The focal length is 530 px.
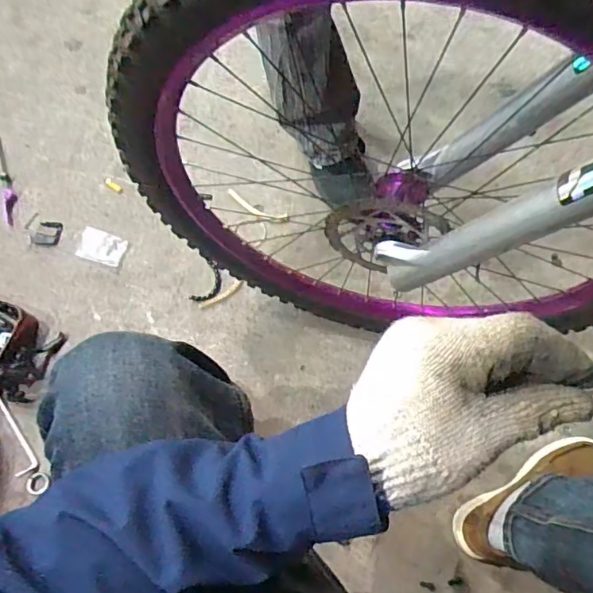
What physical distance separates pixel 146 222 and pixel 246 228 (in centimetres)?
18.0

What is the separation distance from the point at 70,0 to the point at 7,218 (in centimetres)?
46.7

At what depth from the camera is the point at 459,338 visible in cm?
26.2

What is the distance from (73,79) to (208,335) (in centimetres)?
54.6

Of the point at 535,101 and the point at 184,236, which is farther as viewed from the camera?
the point at 184,236

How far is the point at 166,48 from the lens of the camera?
461mm

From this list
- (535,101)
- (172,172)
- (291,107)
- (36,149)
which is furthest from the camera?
(36,149)

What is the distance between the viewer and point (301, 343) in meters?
0.927

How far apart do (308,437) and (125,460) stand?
12.0 centimetres

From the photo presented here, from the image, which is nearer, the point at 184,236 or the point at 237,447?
the point at 237,447

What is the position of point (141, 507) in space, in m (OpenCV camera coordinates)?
(-0.087, 0.119, 0.291)

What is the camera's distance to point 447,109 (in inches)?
42.28

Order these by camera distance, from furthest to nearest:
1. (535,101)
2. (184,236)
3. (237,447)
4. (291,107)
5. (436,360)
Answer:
(291,107), (184,236), (535,101), (237,447), (436,360)

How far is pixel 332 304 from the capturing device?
0.873 m

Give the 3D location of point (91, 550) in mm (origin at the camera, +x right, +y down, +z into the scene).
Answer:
(-113, 141, 287)

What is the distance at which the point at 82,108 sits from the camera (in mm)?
1027

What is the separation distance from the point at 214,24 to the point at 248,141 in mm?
576

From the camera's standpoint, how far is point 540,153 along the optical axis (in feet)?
3.356

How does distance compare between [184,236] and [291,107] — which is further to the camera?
[291,107]

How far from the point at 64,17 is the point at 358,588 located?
115.0 centimetres

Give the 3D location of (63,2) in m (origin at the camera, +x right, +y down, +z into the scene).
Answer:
(-0.440, -0.554, 1.076)

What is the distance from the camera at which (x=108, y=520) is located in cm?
28.9

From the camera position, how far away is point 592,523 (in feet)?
1.896
